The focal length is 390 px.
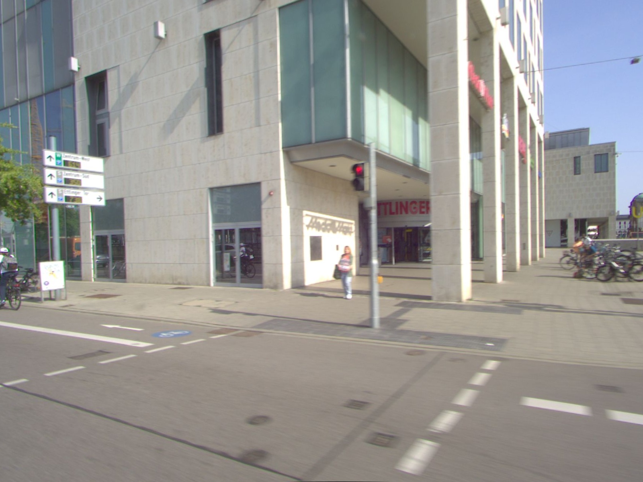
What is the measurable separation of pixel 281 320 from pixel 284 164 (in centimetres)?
617

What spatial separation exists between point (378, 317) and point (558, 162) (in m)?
59.4

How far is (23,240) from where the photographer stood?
22185mm

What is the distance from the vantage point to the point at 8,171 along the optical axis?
51.7ft

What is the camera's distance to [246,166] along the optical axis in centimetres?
1402

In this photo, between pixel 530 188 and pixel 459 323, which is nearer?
pixel 459 323

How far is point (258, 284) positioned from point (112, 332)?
8454 millimetres

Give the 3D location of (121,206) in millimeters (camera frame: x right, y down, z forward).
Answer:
(-8775, -1462, 17779)

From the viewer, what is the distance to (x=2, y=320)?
35.0ft

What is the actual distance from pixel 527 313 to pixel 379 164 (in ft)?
25.6

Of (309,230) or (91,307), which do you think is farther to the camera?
(309,230)

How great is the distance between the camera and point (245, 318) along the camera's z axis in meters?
9.39

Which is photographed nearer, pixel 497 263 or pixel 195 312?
pixel 195 312

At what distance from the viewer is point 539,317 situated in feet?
27.4

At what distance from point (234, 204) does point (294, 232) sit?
2.50 m

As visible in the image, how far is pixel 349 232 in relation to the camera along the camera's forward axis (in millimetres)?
17674

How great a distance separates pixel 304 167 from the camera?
46.4 feet

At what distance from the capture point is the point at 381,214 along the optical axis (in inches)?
1031

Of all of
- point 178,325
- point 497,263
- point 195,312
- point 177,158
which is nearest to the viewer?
point 178,325

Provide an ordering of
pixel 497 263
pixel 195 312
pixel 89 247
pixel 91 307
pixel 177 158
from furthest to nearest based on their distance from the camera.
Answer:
pixel 89 247 > pixel 177 158 > pixel 497 263 > pixel 91 307 > pixel 195 312

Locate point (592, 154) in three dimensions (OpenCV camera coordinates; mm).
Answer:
(37991, -11776, 54107)

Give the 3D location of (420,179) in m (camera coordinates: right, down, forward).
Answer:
(4.65, -2.76, 18.38)

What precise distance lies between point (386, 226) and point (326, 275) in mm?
11368
